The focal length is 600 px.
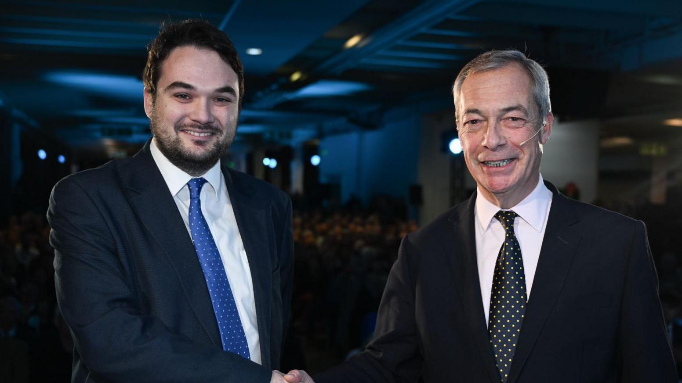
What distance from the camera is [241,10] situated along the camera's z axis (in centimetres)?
577

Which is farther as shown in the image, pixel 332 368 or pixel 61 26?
pixel 61 26

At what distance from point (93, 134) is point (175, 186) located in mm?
24079

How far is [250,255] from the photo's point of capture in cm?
176

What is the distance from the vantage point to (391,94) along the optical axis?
13297mm

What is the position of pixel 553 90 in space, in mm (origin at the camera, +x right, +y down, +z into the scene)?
(2431, -1154, 6875)

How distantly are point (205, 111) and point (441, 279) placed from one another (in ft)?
2.74

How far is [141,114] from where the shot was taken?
17578 mm

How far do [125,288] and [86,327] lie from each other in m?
0.13

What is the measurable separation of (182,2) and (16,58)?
4671mm

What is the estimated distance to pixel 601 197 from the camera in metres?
13.0

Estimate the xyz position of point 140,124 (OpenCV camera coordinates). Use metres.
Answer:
(-6.91, -2.32, 20.78)

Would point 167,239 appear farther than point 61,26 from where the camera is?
No

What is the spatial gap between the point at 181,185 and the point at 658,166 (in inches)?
481

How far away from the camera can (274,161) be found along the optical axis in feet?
70.0

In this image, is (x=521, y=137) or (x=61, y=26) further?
(x=61, y=26)

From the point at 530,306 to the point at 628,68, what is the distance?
7.23 metres

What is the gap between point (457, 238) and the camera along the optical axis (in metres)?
1.82

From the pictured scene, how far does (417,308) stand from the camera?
5.91ft

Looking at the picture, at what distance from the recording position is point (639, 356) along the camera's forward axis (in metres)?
1.53

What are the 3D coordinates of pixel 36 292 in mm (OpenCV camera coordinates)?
(-3105, 1031, 6145)

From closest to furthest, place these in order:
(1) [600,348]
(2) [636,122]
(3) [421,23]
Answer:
1. (1) [600,348]
2. (3) [421,23]
3. (2) [636,122]

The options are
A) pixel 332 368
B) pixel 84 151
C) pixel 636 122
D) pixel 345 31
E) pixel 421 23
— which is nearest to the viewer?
pixel 332 368
